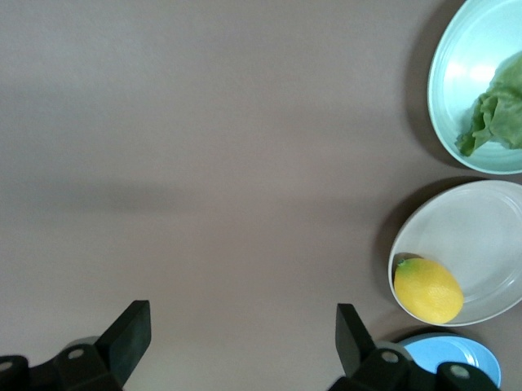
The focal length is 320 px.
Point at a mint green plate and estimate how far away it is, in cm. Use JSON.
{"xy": [453, 77], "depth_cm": 32.0}
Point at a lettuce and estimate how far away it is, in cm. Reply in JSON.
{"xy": [497, 114], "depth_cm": 32.4}
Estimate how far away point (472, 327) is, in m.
0.430
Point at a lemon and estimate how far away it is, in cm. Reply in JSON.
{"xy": [428, 291], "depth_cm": 34.4}
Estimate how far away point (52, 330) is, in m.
0.413
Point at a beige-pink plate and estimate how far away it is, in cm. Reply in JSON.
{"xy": [485, 236], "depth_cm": 38.2}
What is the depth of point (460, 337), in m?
0.414
